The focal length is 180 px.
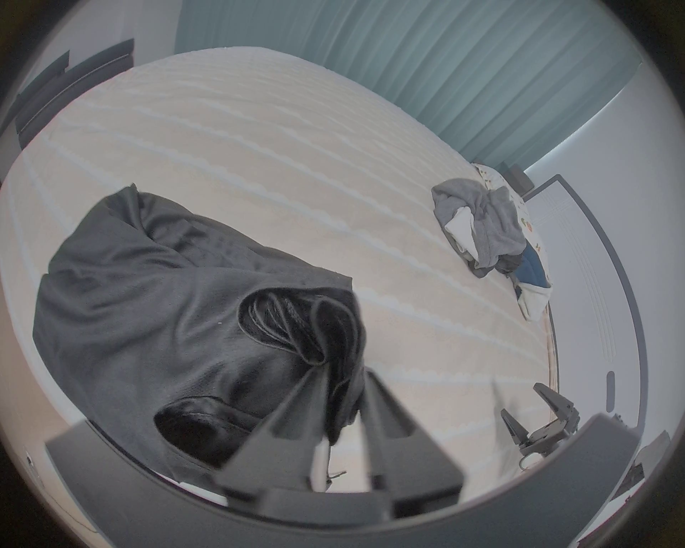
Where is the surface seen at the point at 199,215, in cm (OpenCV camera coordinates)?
(-13.3, -5.4, 14.3)

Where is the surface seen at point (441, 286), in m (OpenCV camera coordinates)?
(0.158, 0.020, 0.270)

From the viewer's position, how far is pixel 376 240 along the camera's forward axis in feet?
0.803

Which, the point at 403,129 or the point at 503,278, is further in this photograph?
the point at 403,129

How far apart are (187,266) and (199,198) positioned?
0.300 ft

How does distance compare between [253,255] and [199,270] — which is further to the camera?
[253,255]

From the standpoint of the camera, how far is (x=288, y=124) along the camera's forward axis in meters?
0.279

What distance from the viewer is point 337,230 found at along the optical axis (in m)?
0.223

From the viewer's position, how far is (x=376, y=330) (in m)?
0.193

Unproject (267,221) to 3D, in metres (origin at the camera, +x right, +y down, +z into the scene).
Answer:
(-0.079, -0.056, 0.188)

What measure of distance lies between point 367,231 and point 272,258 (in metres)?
0.137

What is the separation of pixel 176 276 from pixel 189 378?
0.247 feet

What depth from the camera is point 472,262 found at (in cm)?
33.1

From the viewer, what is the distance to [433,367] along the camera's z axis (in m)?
0.206

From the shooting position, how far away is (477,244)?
0.980 feet

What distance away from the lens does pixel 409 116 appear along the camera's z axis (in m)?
0.775

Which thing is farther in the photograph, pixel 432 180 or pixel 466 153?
pixel 466 153

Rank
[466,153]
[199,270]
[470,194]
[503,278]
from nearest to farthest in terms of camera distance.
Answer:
1. [199,270]
2. [470,194]
3. [503,278]
4. [466,153]

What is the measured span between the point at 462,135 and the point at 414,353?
1592mm

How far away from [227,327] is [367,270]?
156mm

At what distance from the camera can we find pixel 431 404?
0.184 m

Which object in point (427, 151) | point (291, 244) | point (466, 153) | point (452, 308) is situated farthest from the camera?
point (466, 153)

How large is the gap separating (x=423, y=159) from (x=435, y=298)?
0.462 meters
